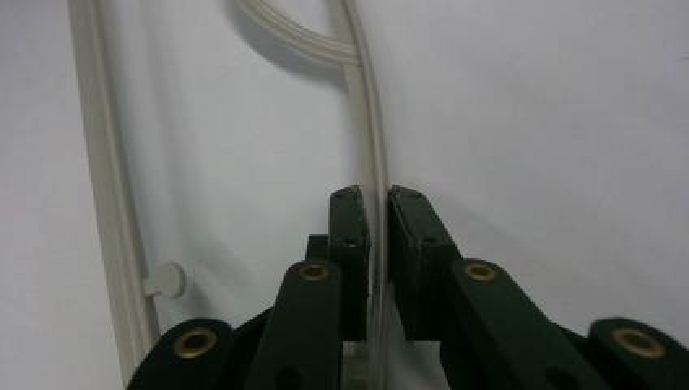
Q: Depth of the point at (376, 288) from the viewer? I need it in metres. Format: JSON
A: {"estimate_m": 0.087}
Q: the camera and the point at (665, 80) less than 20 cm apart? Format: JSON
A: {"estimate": true}
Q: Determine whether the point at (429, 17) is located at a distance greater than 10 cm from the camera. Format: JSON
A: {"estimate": true}
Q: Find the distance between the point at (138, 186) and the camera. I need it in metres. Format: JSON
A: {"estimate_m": 0.104}
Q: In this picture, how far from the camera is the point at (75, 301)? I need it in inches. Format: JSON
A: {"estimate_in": 3.7}
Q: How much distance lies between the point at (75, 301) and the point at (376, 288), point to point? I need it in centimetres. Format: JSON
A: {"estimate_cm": 8.0}
